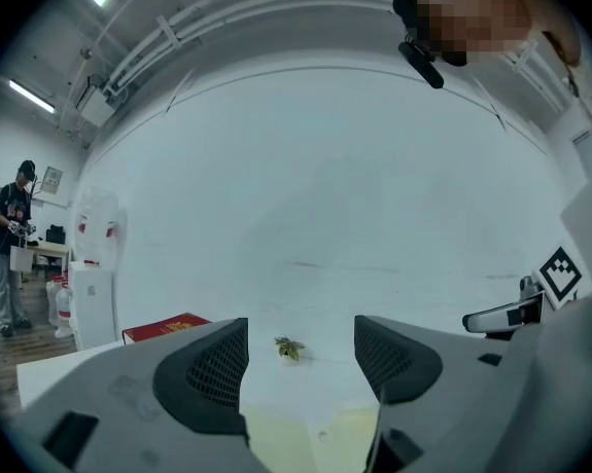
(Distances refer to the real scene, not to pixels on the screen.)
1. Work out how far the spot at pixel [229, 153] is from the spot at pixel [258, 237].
~40.5 cm
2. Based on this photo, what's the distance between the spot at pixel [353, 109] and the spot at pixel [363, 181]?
~37.0 cm
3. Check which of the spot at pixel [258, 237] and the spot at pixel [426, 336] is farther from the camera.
the spot at pixel [258, 237]
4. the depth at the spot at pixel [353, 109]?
~54.0 cm
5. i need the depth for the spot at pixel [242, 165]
~57.5 cm
